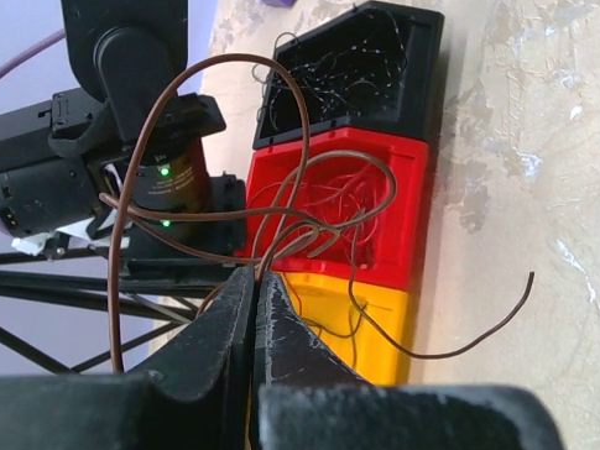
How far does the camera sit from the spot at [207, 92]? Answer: 804 mm
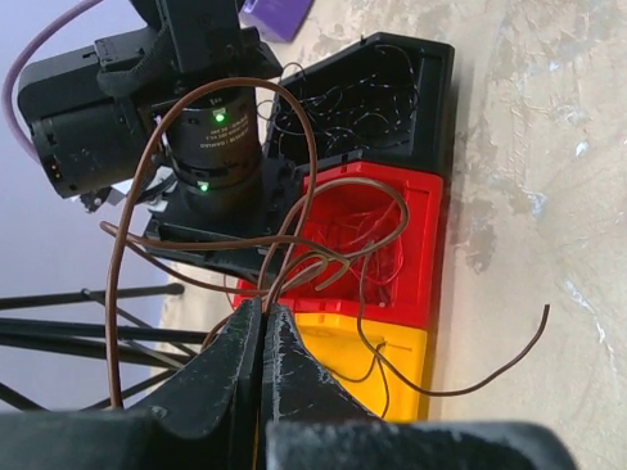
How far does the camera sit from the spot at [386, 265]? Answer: 399 mm
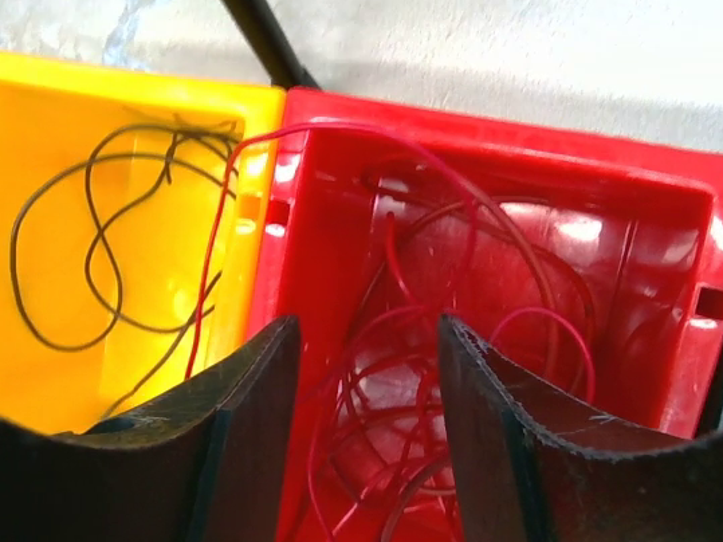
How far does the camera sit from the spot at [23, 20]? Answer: 266 mm
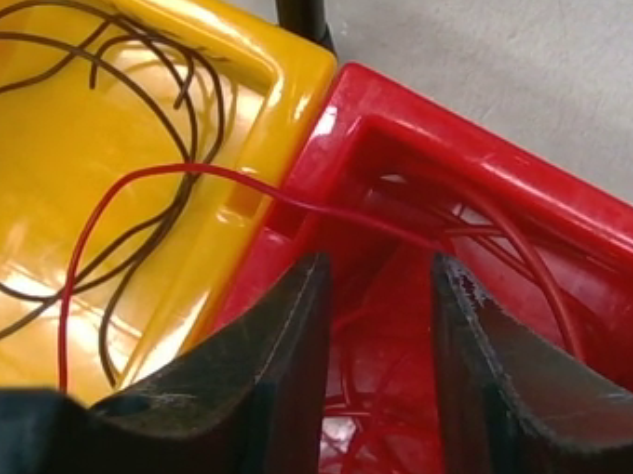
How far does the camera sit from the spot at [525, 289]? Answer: 218 mm
